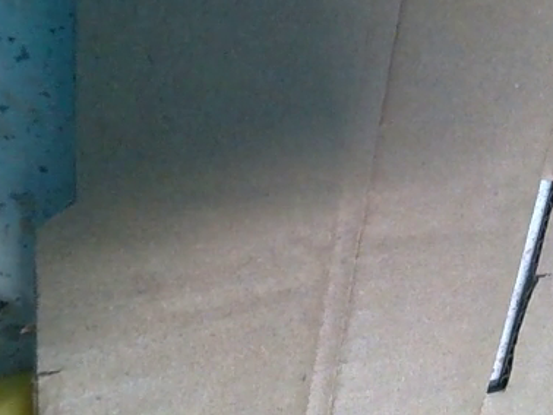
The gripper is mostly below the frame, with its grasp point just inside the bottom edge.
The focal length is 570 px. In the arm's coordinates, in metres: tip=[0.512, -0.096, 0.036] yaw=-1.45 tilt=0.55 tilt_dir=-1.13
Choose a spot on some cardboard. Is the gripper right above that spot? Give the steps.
Cardboard: pixel (284, 211)
Spot straight below the gripper: (264, 342)
Gap right in the picture ≈ 0.005 m
Gap up in the picture ≈ 0.027 m
Picture right, in the arm's axes = (cos(yaw), sin(yaw)) = (cos(-1.45), sin(-1.45)) = (0.121, -0.993)
Picture up, in the arm's axes = (-sin(yaw), cos(yaw)) = (0.993, 0.121)
Move = gap right × picture right + gap up × picture up = 0.005 × (0.121, -0.993) + 0.027 × (0.993, 0.121) = (0.027, -0.002) m
Target = tip + move = (0.512, -0.096) + (0.027, -0.002) = (0.539, -0.098) m
Length of the move = √(0.027² + (-0.002)²) = 0.027 m
Lined up (within 0.02 m)? 0.027 ≥ 0.02, so no
